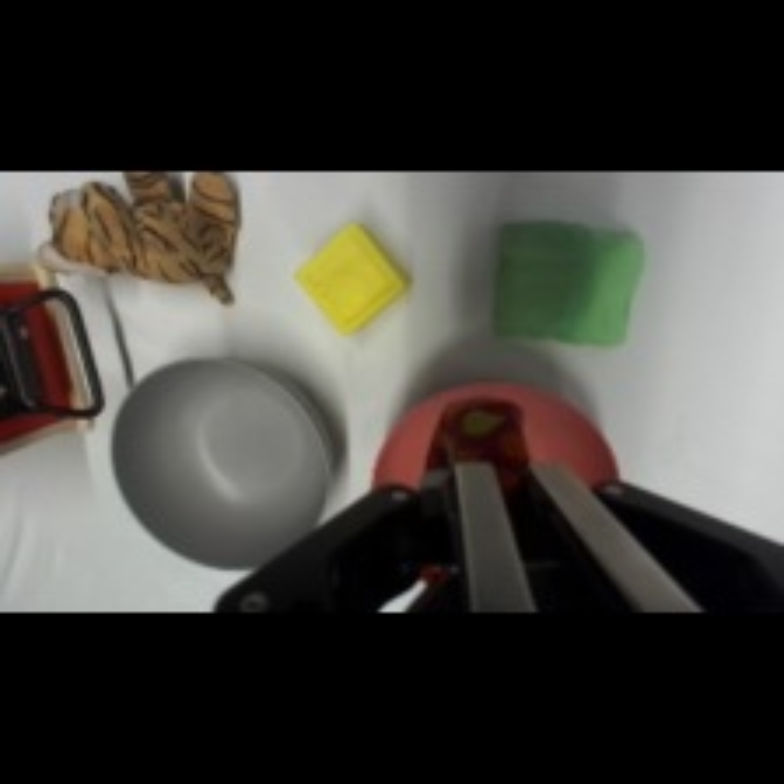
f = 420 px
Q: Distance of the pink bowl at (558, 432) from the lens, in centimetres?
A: 31.6 cm
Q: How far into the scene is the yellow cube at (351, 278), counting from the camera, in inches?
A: 11.1 in
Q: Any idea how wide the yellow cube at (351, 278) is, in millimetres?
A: 56 mm
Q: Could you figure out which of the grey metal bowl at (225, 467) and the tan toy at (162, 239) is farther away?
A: the grey metal bowl
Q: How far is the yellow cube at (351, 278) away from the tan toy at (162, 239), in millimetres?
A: 119 mm
